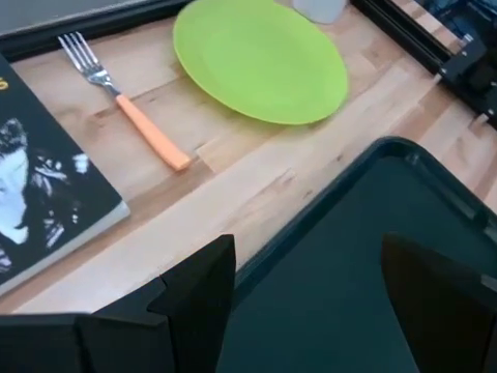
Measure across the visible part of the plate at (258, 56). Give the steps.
Physical size ≈ 25.6 cm
Edge pixels: (176, 22), (346, 95)
Apparent size = √((346 - 176)² + (95 - 22)²) = 185 px
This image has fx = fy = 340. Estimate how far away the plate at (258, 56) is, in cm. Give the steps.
Distance from the camera = focal length × physical size / apparent size = 340 × 25.6 / 185 = 47.0 cm
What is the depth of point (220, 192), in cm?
36.4
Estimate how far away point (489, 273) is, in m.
0.434
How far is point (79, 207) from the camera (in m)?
0.284
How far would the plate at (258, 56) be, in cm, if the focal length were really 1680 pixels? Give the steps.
Distance from the camera = focal length × physical size / apparent size = 1680 × 25.6 / 185 = 232.5 cm
